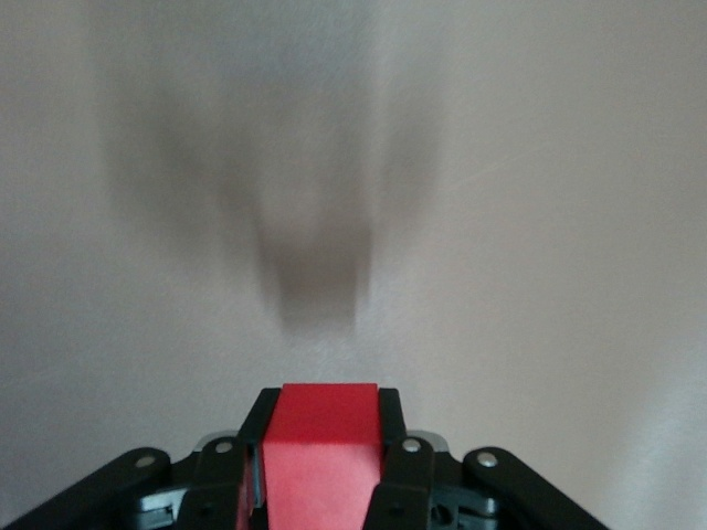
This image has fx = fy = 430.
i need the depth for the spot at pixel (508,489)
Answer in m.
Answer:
0.097 m
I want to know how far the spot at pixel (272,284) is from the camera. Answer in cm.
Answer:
20.0 cm
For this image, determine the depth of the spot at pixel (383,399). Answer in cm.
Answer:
14.9 cm
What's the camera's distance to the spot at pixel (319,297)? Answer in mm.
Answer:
204 mm
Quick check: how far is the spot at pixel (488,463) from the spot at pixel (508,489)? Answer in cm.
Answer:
1.0 cm
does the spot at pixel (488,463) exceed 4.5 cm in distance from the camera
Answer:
yes
